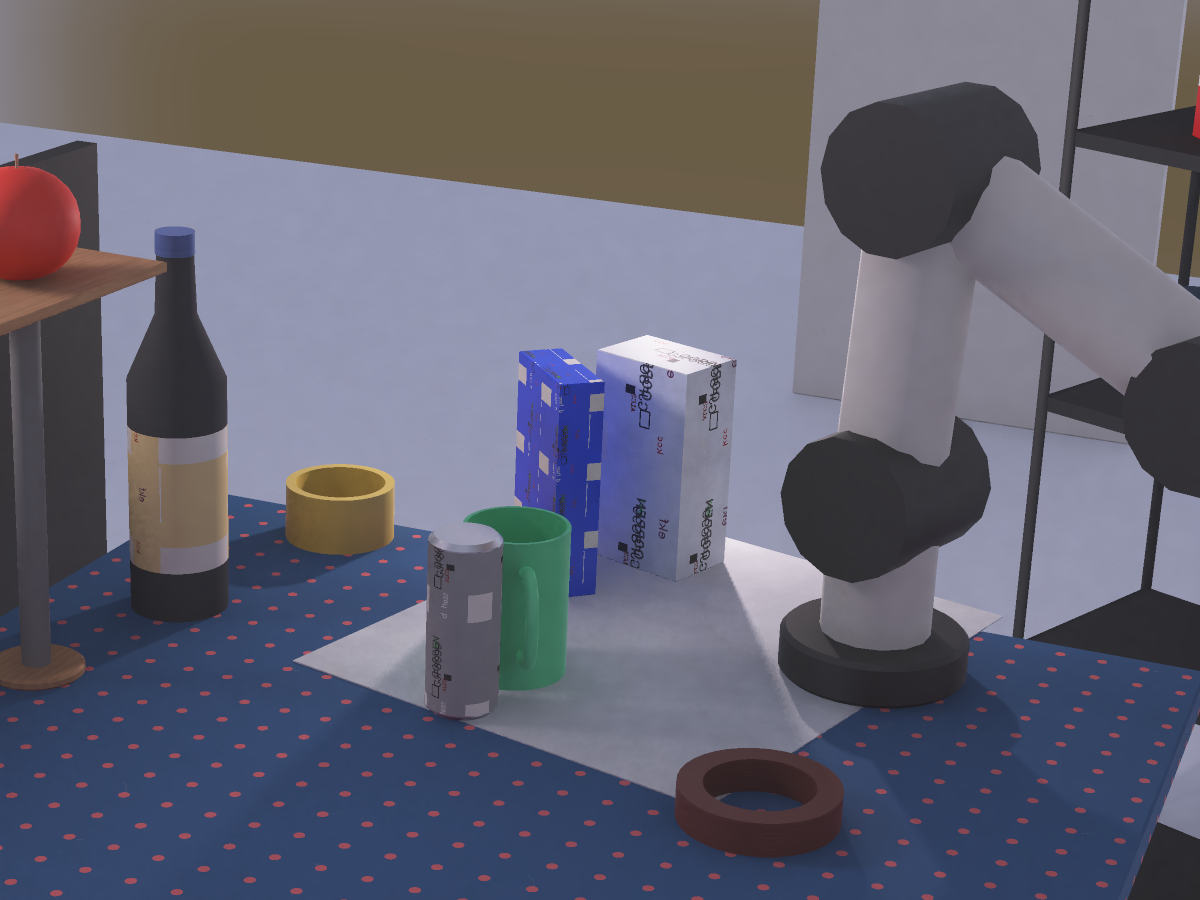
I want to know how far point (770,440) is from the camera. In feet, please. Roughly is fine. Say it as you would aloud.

Sixteen feet

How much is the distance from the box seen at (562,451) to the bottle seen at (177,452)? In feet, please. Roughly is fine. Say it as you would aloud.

One foot

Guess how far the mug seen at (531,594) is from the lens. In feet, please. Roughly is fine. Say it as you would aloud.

Six feet

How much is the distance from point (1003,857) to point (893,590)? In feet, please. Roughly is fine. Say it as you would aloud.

One foot

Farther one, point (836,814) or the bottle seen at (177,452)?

The bottle seen at (177,452)

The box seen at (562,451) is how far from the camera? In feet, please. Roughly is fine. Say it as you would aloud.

Six feet

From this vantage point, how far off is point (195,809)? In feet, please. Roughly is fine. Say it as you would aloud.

Five feet

